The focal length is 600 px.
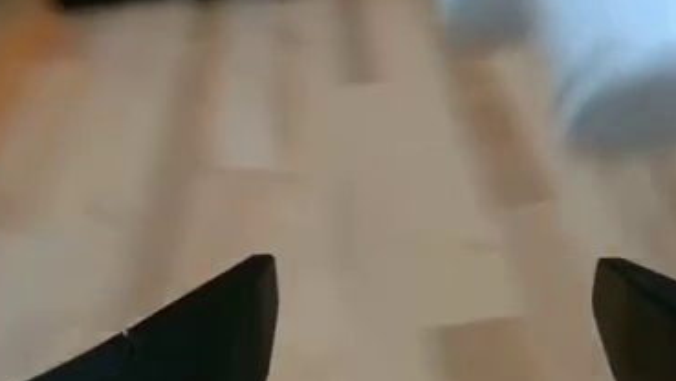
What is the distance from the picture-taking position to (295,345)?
30.1 centimetres

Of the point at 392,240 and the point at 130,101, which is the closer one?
the point at 392,240

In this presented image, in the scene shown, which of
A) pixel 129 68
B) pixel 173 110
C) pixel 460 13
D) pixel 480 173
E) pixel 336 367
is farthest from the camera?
pixel 129 68

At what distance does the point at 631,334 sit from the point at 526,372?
196 millimetres

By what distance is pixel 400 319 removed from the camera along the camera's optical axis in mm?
303

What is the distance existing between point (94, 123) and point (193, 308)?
43.4 centimetres

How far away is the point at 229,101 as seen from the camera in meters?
0.475

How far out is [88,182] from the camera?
16.65 inches

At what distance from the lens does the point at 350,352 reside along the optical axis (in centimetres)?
29.3

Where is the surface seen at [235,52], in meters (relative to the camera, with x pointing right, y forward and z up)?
(-0.089, 0.532, 0.122)

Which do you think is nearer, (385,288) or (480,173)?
(385,288)

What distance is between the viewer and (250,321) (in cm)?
9.0

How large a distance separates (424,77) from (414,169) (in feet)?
0.359

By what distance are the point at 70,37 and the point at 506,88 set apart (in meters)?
0.425

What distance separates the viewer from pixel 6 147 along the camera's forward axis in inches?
18.49

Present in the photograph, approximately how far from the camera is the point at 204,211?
1.259 feet

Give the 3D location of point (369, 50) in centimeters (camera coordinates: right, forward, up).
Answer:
(2.7, 50.5, 12.0)

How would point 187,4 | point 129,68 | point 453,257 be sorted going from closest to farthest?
1. point 453,257
2. point 129,68
3. point 187,4

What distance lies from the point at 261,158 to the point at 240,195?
0.037 metres

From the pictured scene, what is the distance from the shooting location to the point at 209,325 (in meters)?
0.078

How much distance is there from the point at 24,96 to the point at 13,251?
196 mm

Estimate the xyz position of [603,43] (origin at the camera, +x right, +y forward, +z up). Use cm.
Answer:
(3.5, 7.5, 2.0)

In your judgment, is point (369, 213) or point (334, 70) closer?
point (369, 213)
